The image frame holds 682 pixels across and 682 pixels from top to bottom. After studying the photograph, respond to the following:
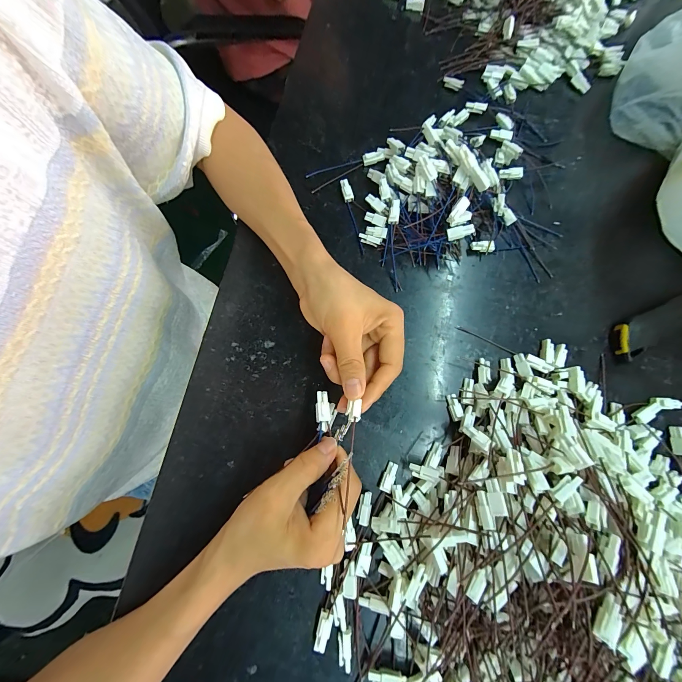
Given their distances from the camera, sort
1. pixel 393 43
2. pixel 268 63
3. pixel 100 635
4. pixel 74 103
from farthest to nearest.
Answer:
pixel 268 63, pixel 393 43, pixel 100 635, pixel 74 103

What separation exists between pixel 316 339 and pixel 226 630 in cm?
25.2

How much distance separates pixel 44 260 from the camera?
17.9 cm

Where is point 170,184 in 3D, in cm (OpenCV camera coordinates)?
(-16.4, -15.0, 28.0)

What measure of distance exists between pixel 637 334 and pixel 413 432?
251 millimetres

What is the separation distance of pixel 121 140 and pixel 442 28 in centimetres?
46.6

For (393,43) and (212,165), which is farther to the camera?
(393,43)

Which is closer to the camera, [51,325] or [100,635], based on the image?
[51,325]

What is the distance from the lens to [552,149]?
36.4 centimetres

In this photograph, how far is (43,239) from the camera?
177mm

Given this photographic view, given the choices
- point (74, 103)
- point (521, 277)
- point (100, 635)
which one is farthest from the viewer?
point (521, 277)

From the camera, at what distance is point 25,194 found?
165mm

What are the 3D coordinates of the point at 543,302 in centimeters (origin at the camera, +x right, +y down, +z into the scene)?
(21.7, -4.1, 31.2)

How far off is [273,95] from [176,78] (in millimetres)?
729

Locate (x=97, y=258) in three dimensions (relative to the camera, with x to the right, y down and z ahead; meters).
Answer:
(-0.176, -0.060, 0.211)

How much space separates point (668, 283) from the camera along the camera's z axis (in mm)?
307

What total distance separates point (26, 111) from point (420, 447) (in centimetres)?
35.6

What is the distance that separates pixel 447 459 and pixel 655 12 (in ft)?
2.638

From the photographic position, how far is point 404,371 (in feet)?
0.939

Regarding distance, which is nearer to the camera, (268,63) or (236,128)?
(236,128)

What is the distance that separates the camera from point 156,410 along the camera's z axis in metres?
0.300

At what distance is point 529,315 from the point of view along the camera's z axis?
1.009 feet

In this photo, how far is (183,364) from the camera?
0.311m
